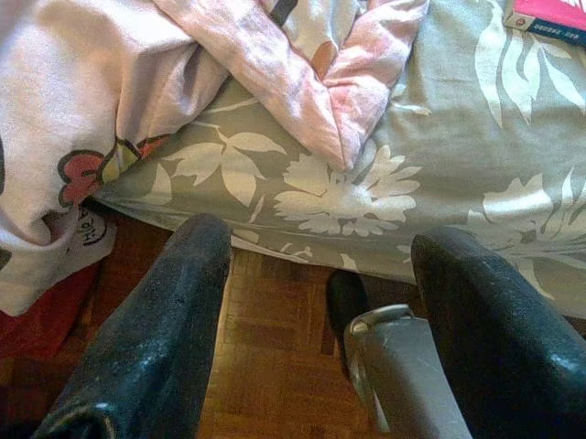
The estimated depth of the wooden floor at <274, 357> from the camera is 65.8 cm.
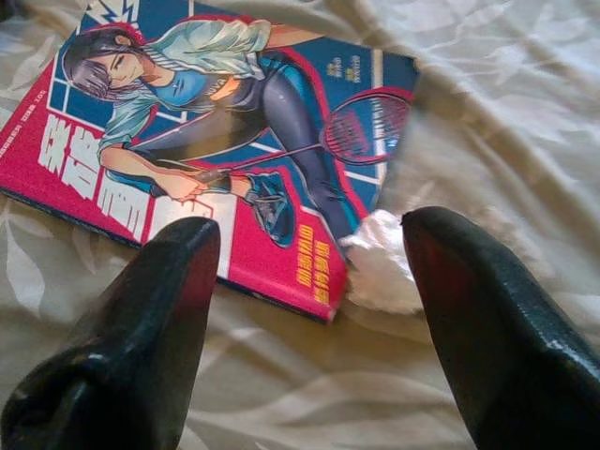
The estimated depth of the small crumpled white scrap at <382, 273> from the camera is 15.9 cm.
